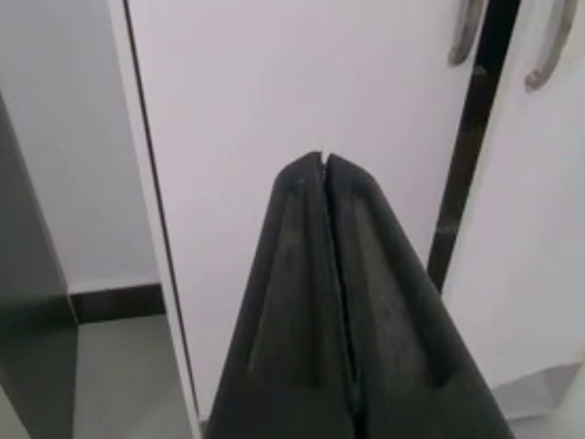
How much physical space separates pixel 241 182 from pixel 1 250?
344mm

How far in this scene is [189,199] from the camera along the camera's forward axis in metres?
0.57

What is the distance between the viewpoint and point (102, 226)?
1.01 m

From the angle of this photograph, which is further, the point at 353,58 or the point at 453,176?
the point at 453,176

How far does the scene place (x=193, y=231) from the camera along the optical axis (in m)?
0.60

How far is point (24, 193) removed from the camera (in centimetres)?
88.0

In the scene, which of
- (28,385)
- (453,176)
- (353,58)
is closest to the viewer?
(353,58)

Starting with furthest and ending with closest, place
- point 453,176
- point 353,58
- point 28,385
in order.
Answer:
point 28,385 > point 453,176 > point 353,58

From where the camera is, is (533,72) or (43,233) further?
(43,233)

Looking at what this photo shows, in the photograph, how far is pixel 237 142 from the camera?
1.752ft

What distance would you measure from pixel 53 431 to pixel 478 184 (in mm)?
644

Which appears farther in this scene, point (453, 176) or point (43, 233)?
point (43, 233)

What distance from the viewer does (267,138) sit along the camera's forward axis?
53.8 centimetres

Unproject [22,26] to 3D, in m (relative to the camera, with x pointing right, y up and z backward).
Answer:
(-0.295, 0.211, -0.750)

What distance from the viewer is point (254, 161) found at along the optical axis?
552 mm

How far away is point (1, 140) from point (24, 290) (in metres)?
0.18

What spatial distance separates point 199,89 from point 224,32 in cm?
4.8

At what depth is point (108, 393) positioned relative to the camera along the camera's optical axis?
106.4 centimetres

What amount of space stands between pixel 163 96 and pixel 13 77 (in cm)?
39.8

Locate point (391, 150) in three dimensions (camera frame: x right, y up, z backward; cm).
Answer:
(8.1, 5.7, -58.0)

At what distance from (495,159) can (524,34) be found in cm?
12.8

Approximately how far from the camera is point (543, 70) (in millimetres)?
536

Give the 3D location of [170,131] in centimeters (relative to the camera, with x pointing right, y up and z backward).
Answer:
(-9.0, 6.4, -51.0)
